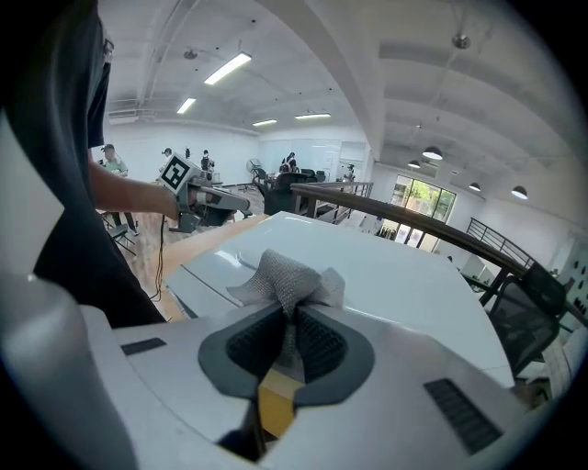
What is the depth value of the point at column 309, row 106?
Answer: 3.73 metres
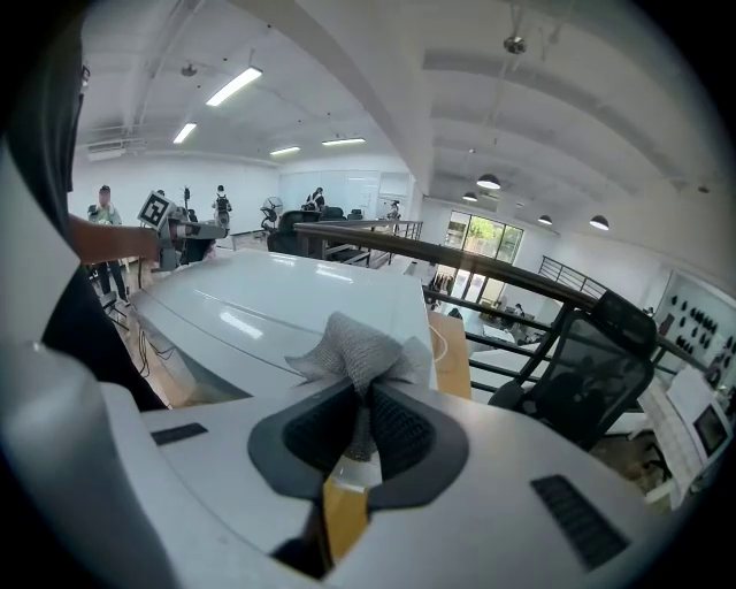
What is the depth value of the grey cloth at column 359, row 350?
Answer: 0.10 metres
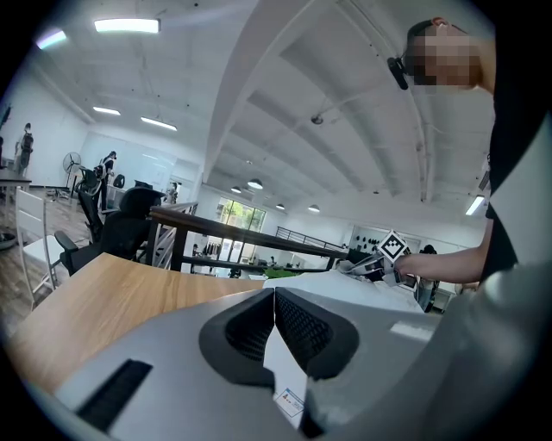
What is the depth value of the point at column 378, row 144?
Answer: 2.50 metres
